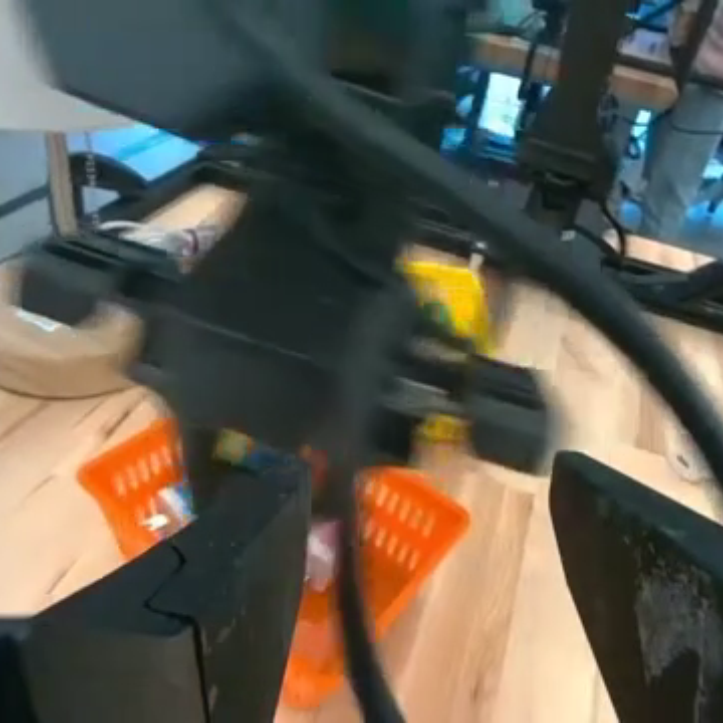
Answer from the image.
Which answer, right or left, is the mistaken side of the gripper where the tan roll at pixel (47, 360) sits in the camera view? right
Would a small move of the gripper to the camera's right take it farther from the tan roll at pixel (47, 360)? yes
